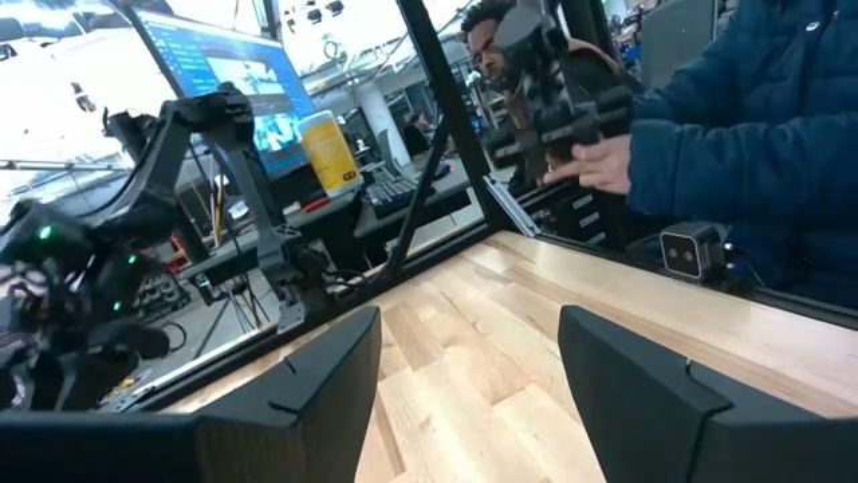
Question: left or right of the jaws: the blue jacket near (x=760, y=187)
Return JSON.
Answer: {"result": "right"}

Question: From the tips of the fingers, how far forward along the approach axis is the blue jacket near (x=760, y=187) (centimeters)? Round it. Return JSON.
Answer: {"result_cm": 30}

